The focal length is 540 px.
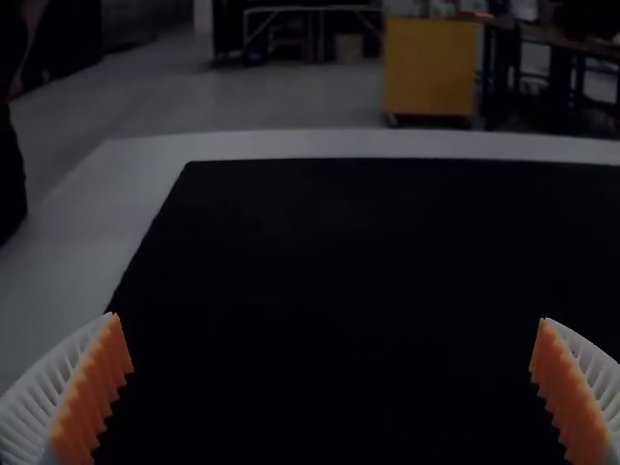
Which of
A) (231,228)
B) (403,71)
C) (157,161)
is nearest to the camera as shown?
(231,228)

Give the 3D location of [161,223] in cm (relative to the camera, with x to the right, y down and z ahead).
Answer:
(-22.4, -2.4, 66.3)

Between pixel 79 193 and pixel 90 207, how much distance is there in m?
0.083

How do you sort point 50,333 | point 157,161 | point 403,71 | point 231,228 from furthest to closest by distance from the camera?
point 403,71
point 157,161
point 231,228
point 50,333

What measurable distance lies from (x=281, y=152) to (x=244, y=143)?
4.01 inches

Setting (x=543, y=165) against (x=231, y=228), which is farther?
(x=543, y=165)

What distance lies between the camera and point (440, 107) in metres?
3.516

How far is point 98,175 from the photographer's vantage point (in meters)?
0.840

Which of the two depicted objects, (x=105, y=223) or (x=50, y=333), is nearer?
(x=50, y=333)

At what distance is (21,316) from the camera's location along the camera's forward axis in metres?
0.462

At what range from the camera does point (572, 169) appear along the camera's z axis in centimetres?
90.2

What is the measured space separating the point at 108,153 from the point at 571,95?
10.492ft

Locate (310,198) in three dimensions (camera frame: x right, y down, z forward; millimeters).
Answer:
(-33, -61, 738)

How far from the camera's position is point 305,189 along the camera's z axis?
2.519ft

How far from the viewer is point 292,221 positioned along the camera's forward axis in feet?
2.201

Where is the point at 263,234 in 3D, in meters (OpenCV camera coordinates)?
(-0.083, -0.009, 0.633)

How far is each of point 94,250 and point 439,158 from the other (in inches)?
23.50

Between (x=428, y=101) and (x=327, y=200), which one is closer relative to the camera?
(x=327, y=200)

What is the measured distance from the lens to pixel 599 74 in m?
4.182

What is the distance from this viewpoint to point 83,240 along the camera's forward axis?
618 mm

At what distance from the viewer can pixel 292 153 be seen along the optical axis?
0.937m

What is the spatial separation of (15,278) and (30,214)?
20.9 cm

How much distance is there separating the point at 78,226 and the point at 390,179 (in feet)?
1.536
